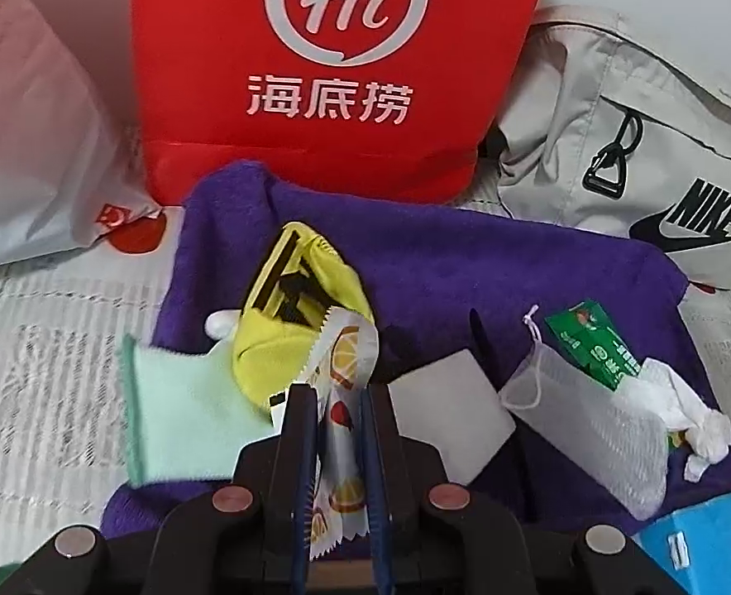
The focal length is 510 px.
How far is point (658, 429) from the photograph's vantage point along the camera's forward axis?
0.256 meters

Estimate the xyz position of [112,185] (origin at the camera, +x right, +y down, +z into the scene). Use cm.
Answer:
(-16.4, -7.2, 29.7)

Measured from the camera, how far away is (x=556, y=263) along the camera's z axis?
34.7 cm

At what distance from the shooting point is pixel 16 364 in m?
0.226

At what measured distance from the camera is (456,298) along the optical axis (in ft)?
1.055

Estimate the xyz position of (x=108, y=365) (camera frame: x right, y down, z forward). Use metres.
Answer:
(-0.135, 0.037, 0.243)

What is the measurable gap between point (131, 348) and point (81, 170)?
132 mm

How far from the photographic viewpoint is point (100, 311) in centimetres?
26.0

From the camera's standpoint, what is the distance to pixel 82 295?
26.3 centimetres

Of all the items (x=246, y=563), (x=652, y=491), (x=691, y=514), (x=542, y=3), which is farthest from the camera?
(x=542, y=3)

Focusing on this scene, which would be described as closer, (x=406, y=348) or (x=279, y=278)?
(x=279, y=278)

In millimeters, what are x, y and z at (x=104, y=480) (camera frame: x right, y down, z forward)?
(-121, 88, 206)

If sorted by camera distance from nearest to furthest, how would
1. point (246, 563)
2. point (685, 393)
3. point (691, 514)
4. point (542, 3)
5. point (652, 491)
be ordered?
point (246, 563), point (691, 514), point (652, 491), point (685, 393), point (542, 3)

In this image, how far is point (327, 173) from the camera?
319 millimetres

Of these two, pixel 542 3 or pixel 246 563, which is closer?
pixel 246 563

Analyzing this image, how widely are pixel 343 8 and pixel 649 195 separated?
0.252 metres

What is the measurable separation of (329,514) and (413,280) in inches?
8.71

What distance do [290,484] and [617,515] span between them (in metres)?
0.206

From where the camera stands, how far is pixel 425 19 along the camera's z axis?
0.245 m

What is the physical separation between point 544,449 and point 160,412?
190 millimetres

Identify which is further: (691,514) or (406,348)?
(406,348)

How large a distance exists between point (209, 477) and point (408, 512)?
0.124 meters

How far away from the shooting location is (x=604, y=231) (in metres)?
0.356
